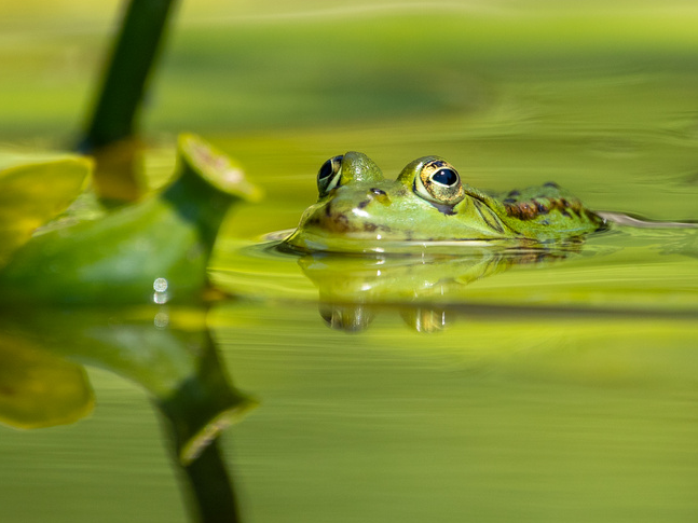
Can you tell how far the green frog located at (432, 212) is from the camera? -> In this image, the depth of the green frog located at (432, 212) is roughly 39.6cm.
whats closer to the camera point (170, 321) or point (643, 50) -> From the camera's viewpoint, the closer of point (170, 321) and point (643, 50) is point (170, 321).
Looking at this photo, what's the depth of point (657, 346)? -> Point (657, 346) has a depth from the camera of 30.2cm.
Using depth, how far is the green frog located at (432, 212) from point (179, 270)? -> The segment joining the green frog located at (432, 212) and point (179, 270) has a length of 8.8cm.
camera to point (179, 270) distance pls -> The camera depth at point (179, 270) is 31.1cm.
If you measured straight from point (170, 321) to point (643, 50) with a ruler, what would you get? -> Taking depth into account, point (170, 321) and point (643, 50) are 19.3cm apart.
